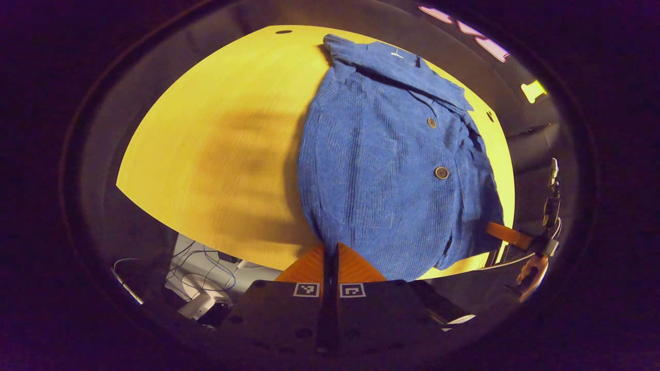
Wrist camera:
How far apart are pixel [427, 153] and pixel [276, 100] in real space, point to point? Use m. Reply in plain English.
It comes to 0.240 m.
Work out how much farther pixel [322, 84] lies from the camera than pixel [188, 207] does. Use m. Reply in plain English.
0.051 m more distance.
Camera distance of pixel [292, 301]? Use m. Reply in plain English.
Roughly 0.061 m.
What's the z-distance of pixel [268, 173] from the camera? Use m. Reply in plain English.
It's about 0.182 m away.
